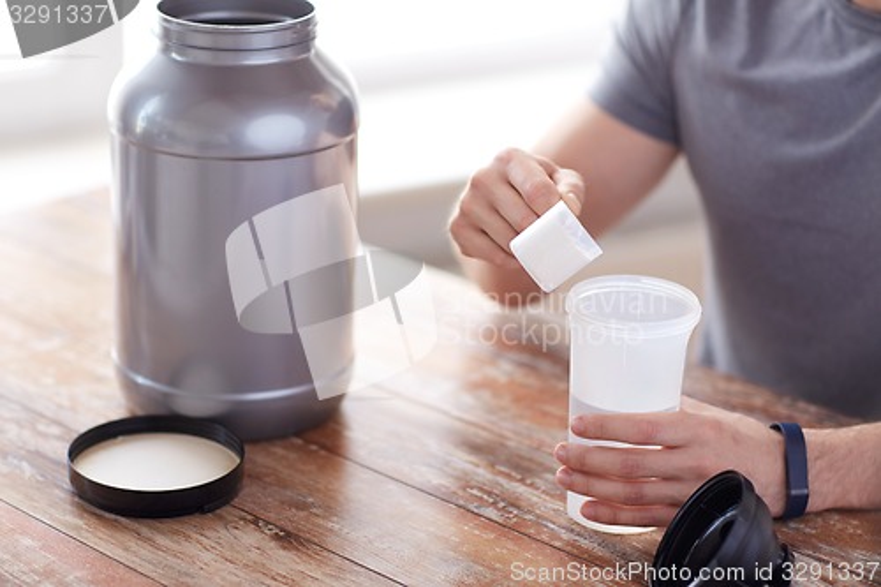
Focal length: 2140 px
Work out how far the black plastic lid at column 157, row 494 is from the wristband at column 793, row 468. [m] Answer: 0.44 meters.
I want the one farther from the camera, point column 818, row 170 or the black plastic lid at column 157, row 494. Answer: Point column 818, row 170.
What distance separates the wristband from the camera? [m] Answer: 1.49 meters.
